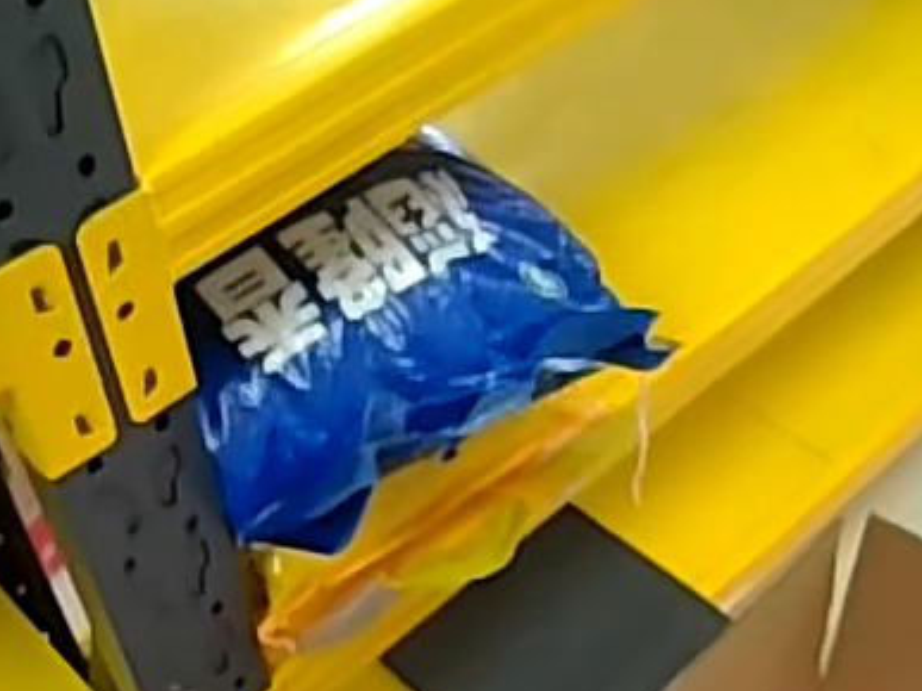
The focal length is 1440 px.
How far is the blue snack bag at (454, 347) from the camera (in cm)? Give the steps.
Edge pixels: (239, 542), (646, 308)
Physical size ~ 25.4 cm
Size in the image = sqrt((646 - 239)**2 + (542 - 308)**2) = 469 px
Depth = focal length * physical size / size in the image = 1440 * 25.4 / 469 = 78.0 cm
